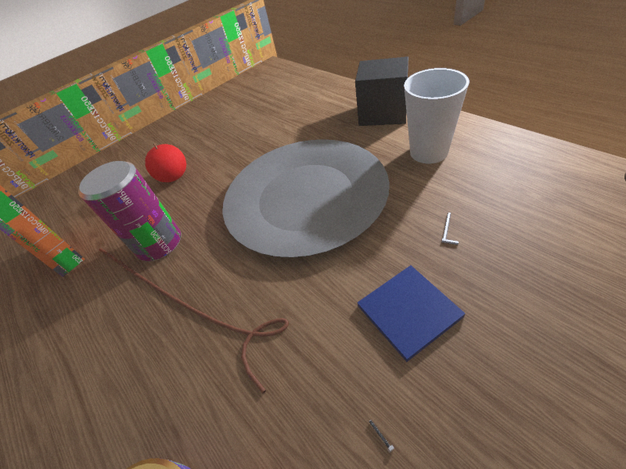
Input: From the camera, how far is the box seen at 381,91?
Output: About 20.7 in.
Input: Find the distance between the hex key seen at 446,230 and the camera.
Output: About 15.8 in.
Input: Estimate the real-world distance between the surface at 100,177 and the surface at 355,217.
Output: About 11.8 in.
Input: Estimate depth: the tile seen at 410,312.
Output: About 13.4 in.
Input: Find the depth of the surface at 181,209.
Output: About 20.4 in.
Input: The surface at 414,273 is how far from the camera?
Output: About 14.4 in.
Input: For the log: distance between the tile seen at 410,312 and the box seen at 381,91?
Output: About 13.8 in.
Input: What's the camera depth reading for the surface at 100,177?
Output: About 15.2 in.
